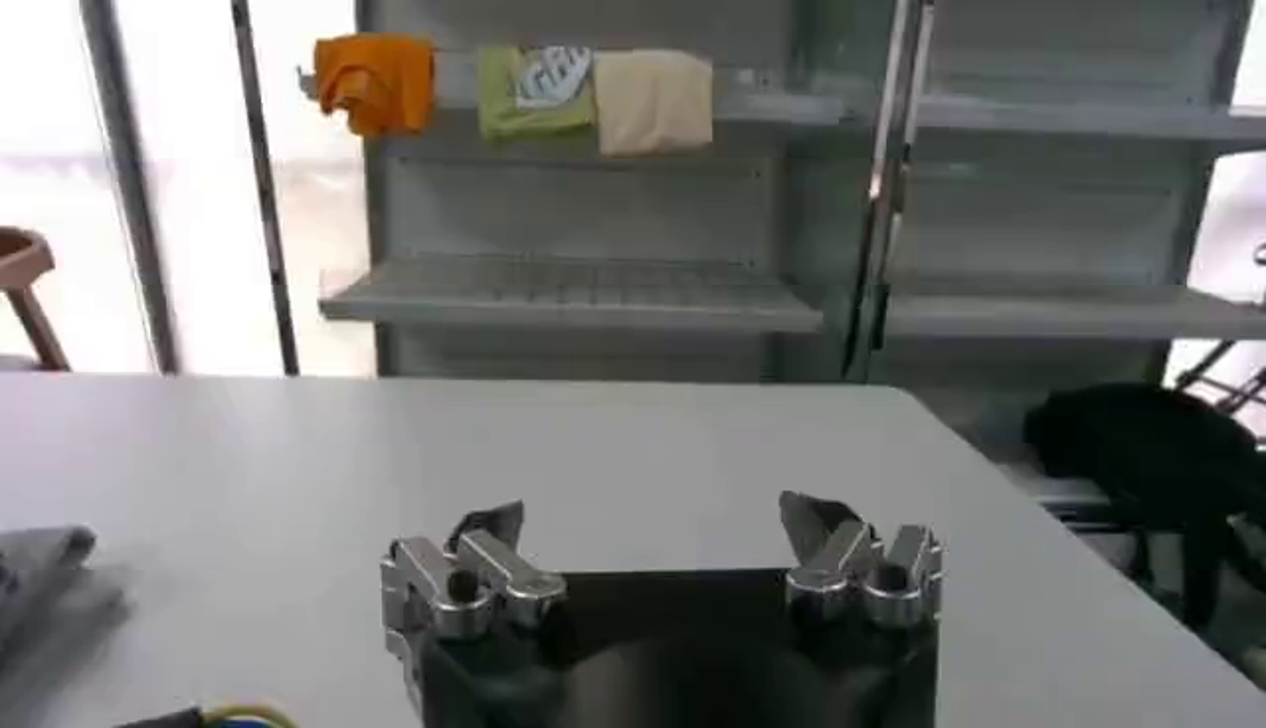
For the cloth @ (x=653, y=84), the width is 7.2 in.
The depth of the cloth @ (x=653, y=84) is 41.5 in.
